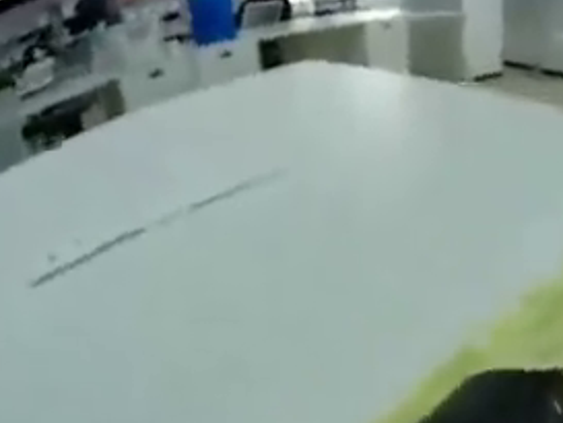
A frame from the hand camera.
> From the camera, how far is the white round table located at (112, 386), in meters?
roughly 0.239 m
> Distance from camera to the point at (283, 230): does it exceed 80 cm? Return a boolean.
false
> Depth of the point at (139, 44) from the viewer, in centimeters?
roughly 209.9 cm
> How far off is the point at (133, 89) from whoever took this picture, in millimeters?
roughly 2134 mm
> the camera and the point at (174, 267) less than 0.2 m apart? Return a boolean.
false
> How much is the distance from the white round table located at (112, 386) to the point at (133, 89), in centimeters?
roughly 214.3 cm
